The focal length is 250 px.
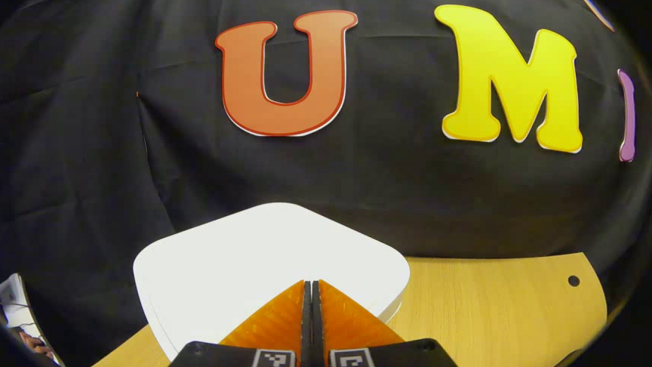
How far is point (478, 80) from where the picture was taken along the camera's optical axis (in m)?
0.308

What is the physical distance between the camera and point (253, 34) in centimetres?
39.3

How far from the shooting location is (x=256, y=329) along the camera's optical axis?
0.283 feet

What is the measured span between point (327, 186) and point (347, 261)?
276 millimetres

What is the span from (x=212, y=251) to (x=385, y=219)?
345 millimetres

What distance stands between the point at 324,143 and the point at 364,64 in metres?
0.179

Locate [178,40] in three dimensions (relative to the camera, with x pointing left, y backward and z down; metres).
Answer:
(0.365, -0.419, -0.413)

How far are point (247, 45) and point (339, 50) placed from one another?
19.4cm

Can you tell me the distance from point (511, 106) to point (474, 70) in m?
0.094

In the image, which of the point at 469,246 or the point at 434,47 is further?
the point at 469,246

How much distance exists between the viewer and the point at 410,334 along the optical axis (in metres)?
0.321

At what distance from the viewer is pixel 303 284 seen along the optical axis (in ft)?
0.469

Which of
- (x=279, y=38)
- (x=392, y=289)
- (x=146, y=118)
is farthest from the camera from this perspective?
(x=146, y=118)

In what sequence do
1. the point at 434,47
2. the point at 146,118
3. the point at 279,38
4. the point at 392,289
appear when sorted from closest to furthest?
the point at 392,289 < the point at 434,47 < the point at 279,38 < the point at 146,118

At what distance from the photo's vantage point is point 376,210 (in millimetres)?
457

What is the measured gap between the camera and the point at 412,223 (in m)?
0.454

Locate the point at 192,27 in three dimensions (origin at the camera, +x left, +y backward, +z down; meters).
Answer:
(0.323, -0.408, -0.442)

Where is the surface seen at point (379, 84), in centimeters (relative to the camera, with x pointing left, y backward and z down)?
(-9.3, -37.3, -19.0)

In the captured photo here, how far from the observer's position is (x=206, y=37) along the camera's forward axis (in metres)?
0.414

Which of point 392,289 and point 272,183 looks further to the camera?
point 272,183

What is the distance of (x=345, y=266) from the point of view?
191 mm

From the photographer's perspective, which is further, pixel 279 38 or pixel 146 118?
pixel 146 118

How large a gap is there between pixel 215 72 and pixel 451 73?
1.541 feet
